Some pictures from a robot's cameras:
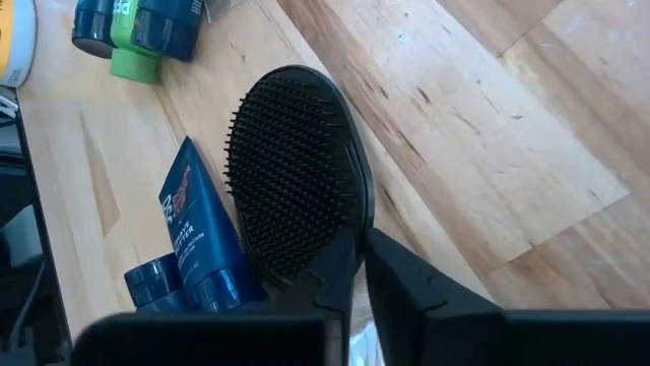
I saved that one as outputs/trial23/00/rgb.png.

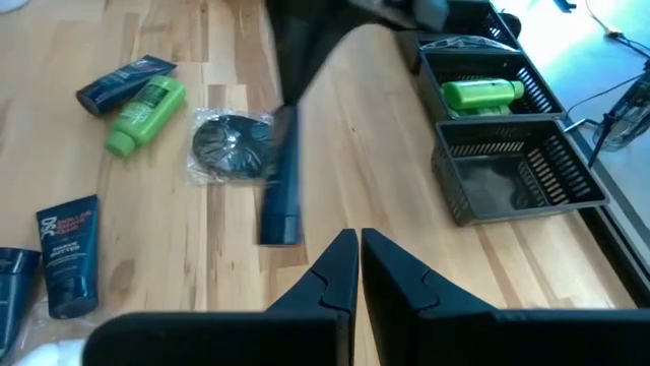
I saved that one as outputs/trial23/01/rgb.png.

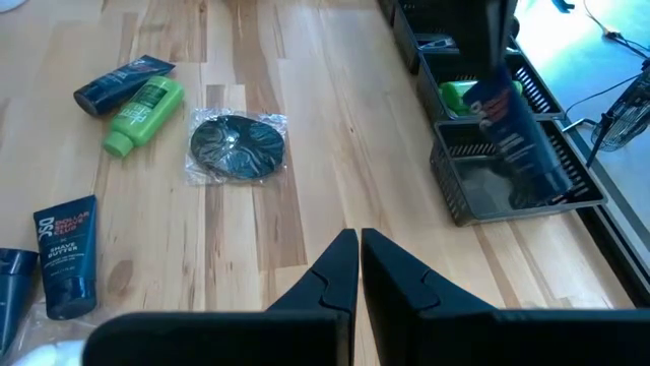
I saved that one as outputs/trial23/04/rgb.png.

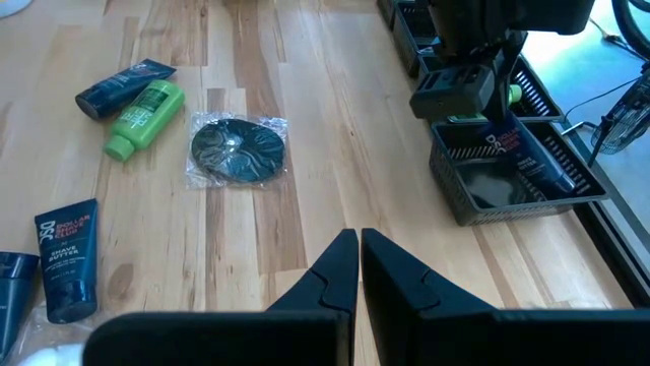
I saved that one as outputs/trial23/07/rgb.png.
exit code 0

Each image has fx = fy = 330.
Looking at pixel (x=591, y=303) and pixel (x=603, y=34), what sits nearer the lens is pixel (x=591, y=303).
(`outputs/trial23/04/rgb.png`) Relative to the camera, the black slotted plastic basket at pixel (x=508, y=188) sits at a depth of 381 mm.
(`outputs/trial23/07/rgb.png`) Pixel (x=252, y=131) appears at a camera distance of 361 mm.
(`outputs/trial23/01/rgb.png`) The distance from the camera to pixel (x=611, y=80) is 2059 mm.
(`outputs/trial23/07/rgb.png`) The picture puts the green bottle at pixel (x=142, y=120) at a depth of 323 mm.
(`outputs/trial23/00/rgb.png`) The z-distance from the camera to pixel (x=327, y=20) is 133 mm.
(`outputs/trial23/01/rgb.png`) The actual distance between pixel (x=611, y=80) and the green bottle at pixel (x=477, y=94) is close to 2370 mm.
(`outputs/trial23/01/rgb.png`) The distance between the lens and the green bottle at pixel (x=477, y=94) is 387 mm.
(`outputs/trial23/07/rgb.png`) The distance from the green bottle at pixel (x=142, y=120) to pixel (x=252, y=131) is 107 mm.
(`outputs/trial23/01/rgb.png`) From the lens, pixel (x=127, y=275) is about 268 mm away.
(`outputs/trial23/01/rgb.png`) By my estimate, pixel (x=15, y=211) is 278 mm from the camera.
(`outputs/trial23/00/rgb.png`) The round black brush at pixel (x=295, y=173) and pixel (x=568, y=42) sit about 96 mm from each other.
